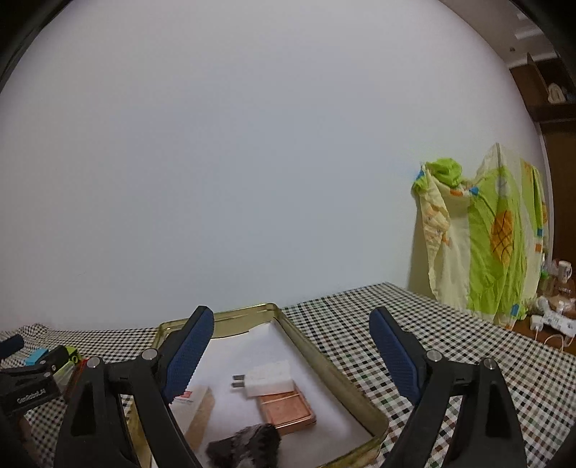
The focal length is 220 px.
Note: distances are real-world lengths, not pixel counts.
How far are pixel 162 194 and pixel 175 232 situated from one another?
0.079 meters

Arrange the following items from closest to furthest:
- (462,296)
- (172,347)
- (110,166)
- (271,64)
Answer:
(172,347)
(110,166)
(271,64)
(462,296)

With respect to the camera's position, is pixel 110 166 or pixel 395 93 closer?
pixel 110 166

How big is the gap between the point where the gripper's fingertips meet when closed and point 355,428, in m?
0.144

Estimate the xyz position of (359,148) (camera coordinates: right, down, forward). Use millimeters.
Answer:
(165, -227, 461)

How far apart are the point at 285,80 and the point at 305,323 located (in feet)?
1.655

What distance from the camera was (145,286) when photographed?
384 millimetres

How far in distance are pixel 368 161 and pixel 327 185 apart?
0.128 m

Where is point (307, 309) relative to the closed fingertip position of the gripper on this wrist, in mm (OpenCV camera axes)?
(38, 93, 312)

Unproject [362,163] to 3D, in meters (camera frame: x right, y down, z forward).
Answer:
(0.172, -0.192, 0.469)

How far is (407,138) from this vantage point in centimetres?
49.5

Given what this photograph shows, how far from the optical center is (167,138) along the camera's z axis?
35.2cm

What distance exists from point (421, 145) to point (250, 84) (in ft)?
1.601

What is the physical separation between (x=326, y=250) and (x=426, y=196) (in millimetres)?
322

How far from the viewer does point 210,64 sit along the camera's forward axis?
33.9 centimetres

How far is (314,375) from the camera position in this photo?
0.231m

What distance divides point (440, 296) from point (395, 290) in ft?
0.418

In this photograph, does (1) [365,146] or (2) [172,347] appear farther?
(1) [365,146]

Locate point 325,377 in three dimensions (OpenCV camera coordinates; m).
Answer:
(0.041, 0.143, 0.210)

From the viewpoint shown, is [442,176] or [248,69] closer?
[248,69]

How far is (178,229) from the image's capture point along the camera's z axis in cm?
39.0

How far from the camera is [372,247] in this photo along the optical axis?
507mm

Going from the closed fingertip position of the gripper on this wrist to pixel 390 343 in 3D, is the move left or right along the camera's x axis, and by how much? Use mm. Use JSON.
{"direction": "right", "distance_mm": 42}

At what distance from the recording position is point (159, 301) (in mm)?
394

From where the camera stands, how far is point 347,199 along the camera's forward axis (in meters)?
0.471

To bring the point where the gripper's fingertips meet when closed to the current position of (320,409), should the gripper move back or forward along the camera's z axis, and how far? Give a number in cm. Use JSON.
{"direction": "forward", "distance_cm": 4.9}

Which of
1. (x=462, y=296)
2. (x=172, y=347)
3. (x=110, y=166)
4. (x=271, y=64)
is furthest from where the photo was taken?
(x=462, y=296)
